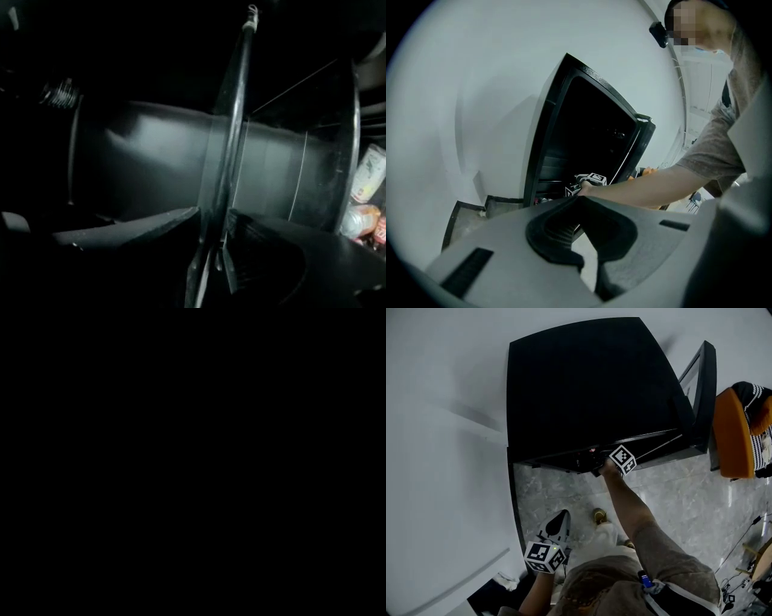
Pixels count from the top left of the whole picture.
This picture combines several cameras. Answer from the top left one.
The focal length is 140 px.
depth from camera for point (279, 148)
25.3 centimeters
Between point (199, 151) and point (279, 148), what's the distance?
16.6 centimeters
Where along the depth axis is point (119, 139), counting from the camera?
28.1 centimeters
